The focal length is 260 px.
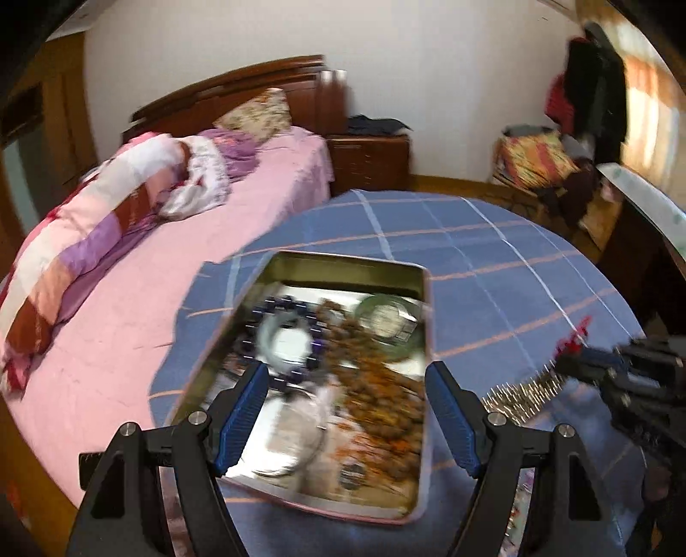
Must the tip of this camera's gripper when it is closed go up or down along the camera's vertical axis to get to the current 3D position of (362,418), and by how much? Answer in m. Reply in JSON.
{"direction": "down", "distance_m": 0.046}

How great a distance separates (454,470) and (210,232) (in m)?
0.762

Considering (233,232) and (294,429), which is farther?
(233,232)

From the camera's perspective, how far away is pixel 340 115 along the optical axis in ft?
4.660

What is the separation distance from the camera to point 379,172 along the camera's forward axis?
1555 mm

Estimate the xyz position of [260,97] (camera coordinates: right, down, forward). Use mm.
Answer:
(-548, -1267, 1271)

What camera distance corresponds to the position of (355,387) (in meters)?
0.176

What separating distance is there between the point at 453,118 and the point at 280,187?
1579 mm

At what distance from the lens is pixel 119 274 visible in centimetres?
54.8

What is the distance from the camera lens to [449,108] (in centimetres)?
149.6

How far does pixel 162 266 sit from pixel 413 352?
64.7 cm

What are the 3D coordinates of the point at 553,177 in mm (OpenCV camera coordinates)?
(1066, -610, 935)

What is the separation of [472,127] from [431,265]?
6.635ft

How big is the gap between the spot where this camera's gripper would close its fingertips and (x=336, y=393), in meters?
0.069

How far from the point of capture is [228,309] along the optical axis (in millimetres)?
244

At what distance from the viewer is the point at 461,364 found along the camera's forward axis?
204 mm

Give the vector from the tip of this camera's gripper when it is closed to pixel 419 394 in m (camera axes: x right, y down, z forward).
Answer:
(0.050, 0.031, 0.034)

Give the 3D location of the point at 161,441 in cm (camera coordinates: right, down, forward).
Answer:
(-6.1, 4.8, 6.2)

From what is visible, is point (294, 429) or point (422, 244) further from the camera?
point (422, 244)

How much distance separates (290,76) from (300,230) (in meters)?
1.688

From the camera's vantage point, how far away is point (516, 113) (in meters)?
1.400

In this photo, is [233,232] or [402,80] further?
[402,80]

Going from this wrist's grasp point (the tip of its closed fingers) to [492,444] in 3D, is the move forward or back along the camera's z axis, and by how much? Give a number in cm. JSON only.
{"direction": "back", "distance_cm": 6.9}

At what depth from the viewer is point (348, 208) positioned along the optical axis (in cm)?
37.9

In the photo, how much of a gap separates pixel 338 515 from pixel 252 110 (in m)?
1.822

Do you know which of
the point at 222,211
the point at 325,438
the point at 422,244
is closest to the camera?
the point at 325,438

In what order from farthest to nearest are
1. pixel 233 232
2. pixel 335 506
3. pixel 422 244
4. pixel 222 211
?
pixel 222 211 > pixel 233 232 > pixel 422 244 > pixel 335 506
